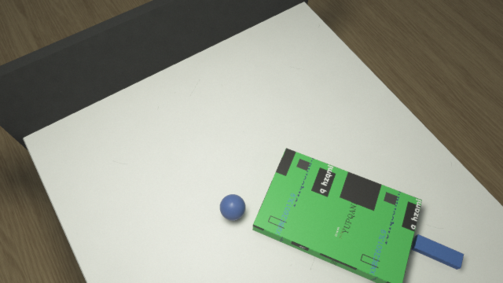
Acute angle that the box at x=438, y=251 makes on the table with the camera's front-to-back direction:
67°
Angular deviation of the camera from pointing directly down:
27°
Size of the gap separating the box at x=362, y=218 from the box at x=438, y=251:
1.0 centimeters
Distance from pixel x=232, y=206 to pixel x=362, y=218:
20.9 centimeters
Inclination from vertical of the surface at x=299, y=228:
90°
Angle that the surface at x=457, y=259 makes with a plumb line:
90°
